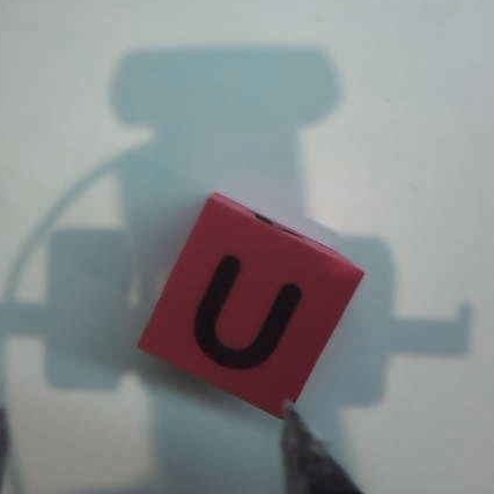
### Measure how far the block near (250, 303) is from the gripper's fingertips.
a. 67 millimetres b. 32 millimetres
a. 67 millimetres

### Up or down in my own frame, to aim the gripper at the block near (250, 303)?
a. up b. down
b. down

